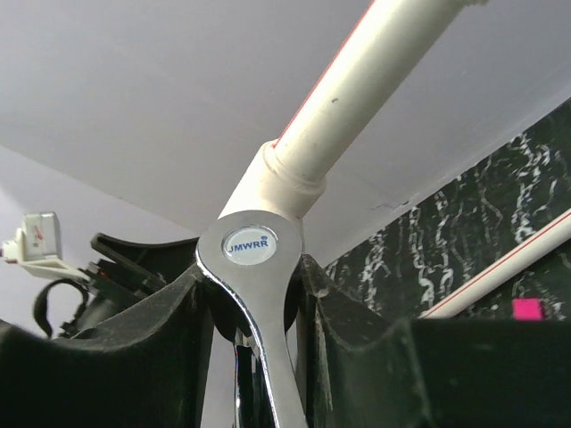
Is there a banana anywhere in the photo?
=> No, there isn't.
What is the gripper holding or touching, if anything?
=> A white pipe with a fitting
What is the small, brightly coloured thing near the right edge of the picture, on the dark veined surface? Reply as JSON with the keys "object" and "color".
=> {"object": "small square-looking patch or block", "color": "bright pink"}
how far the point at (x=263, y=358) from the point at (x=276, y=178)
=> Roughly 2.8 inches.
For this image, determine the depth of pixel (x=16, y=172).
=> Roughly 32.7 inches.
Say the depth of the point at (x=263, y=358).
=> Roughly 3.9 inches.
